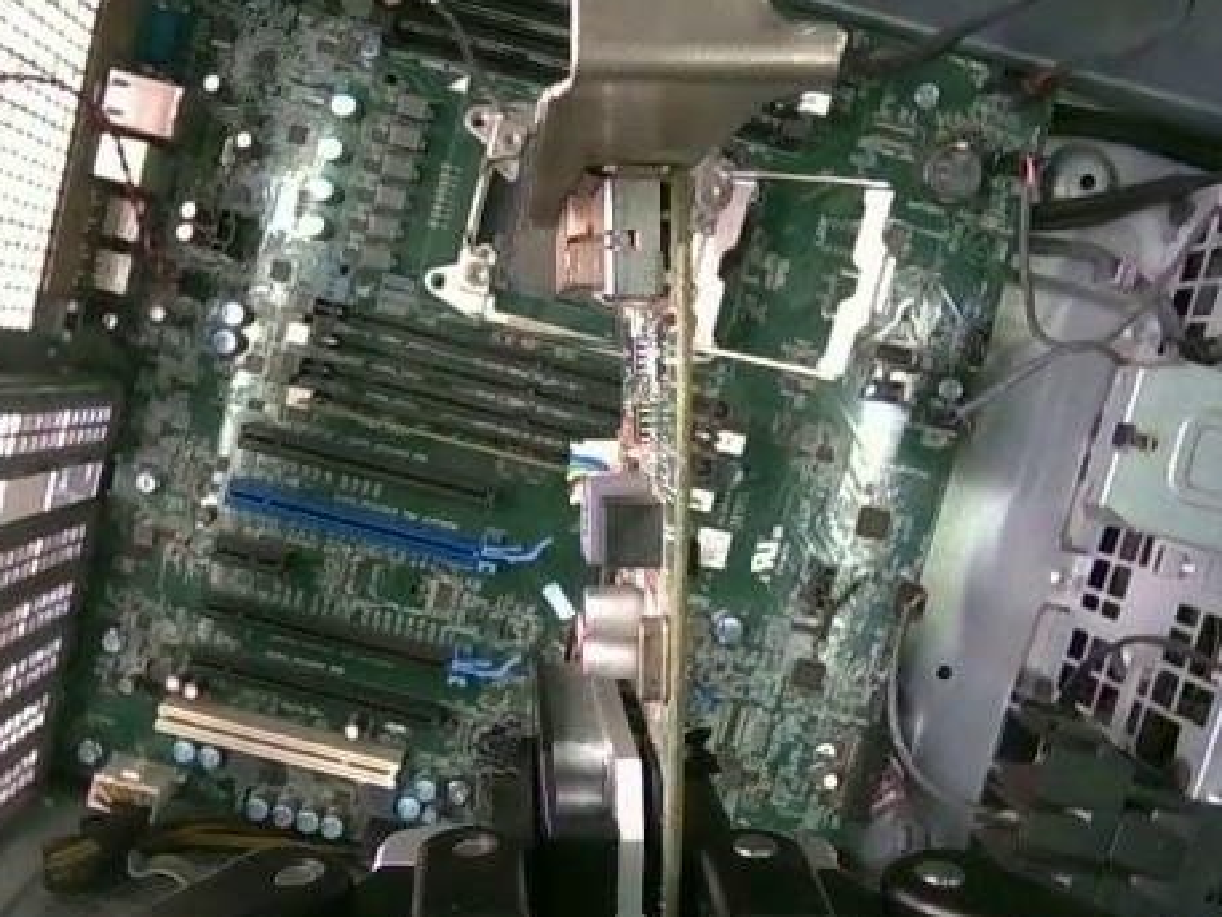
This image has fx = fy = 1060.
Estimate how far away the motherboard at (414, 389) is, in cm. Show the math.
Actual span ≈ 30.0 cm
Opposite edges: (88, 309), (932, 516)
Span in pixels = √((932 − 88)² + (516 − 309)²) = 869 px
Distance = focal length × actual span ÷ span in pixels = 1060 × 30.0 ÷ 869 = 36.6 cm
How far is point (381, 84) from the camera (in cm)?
35.6
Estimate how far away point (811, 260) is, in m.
0.363
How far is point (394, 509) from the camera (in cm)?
36.7
